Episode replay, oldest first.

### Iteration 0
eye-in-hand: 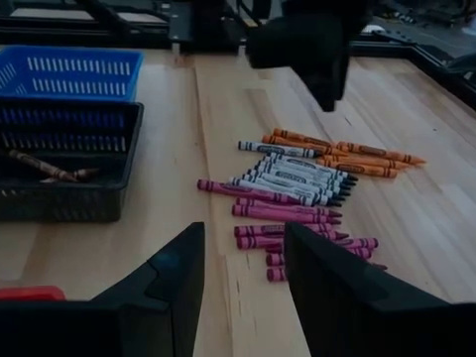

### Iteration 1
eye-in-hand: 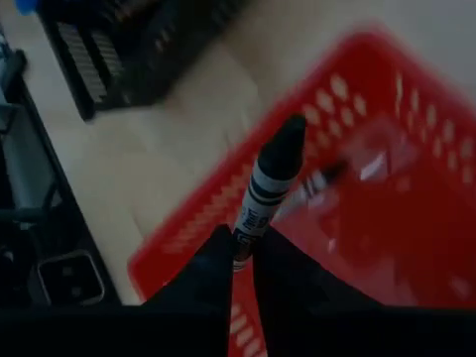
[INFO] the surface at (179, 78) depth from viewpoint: 213 millimeters
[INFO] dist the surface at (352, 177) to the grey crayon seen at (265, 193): 93 millimeters
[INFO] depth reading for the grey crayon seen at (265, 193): 72 millimeters
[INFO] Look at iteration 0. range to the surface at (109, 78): 369 millimeters
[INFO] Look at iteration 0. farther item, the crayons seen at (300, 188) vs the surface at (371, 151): the surface at (371, 151)
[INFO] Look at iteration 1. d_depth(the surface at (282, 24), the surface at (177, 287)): 110 millimeters
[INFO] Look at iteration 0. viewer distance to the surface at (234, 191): 285 millimeters
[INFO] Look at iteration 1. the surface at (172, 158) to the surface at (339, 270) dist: 125 millimeters
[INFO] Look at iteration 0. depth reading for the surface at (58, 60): 353 millimeters
